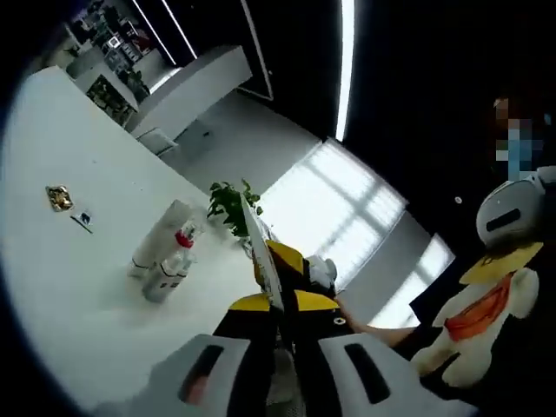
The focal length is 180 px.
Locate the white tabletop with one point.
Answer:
(78,287)

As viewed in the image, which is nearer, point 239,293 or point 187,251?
point 187,251

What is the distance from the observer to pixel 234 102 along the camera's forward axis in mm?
3439

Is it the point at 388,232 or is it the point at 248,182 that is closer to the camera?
the point at 388,232

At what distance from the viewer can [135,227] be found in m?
0.364

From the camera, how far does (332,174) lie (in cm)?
280.6

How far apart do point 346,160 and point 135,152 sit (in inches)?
113.15

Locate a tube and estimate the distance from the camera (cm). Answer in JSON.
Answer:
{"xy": [159, 240], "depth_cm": 26.2}

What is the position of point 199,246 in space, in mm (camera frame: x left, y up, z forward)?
(328, -151, 666)

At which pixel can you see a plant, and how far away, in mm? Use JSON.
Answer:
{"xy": [228, 204], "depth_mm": 1056}

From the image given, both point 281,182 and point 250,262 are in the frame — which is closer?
point 250,262

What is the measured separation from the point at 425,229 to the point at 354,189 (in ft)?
4.639

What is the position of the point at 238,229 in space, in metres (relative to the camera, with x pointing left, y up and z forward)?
(0.275, -0.136, 1.131)

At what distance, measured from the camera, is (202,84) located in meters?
2.245

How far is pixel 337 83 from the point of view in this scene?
211.4cm

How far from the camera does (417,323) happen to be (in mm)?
1854

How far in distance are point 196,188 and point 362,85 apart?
7.504 feet

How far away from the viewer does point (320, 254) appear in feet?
8.138

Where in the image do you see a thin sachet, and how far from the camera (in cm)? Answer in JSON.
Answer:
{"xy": [263, 261], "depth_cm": 10.6}

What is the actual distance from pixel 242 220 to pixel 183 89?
2471 millimetres

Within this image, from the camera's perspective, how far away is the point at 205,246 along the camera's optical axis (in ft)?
2.362
